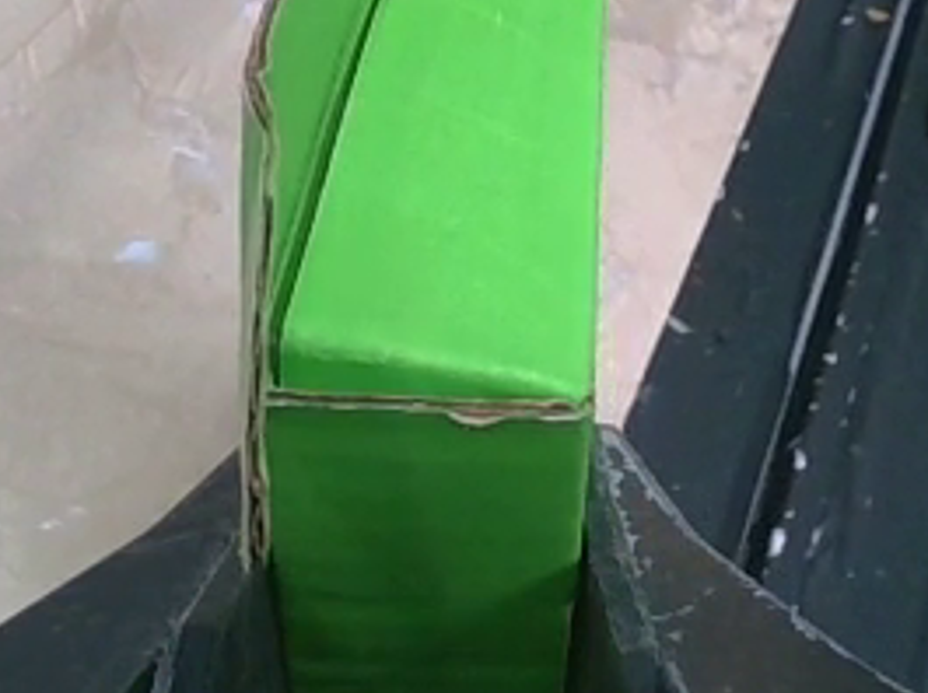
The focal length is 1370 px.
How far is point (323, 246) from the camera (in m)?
0.102
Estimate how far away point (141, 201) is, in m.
0.285
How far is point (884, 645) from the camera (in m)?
0.301
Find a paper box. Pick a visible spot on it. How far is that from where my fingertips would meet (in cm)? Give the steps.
Where the fingertips would meet: pixel (443, 450), depth ~ 14.8 cm
Paper box: pixel (449, 180), depth ~ 10.9 cm
Ahead = object depth - fingertip depth = 10.9 - 14.8 = -3.9 cm
Right of the fingertips ~ 0.3 cm
Down from the fingertips ~ -2.8 cm
Straight-line distance = sqrt(ahead**2 + right**2 + down**2) = sqrt((-3.9)**2 + 0.3**2 + (-2.8)**2) = 4.8 cm
